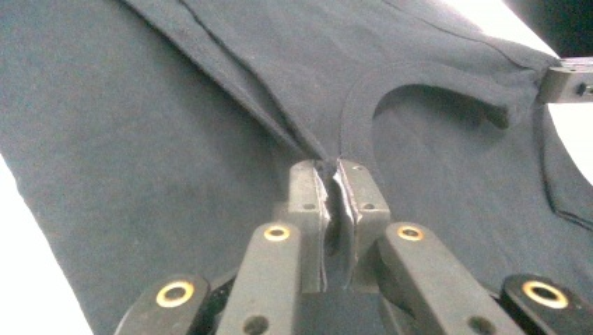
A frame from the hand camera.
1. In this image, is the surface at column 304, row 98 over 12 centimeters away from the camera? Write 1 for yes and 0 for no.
1
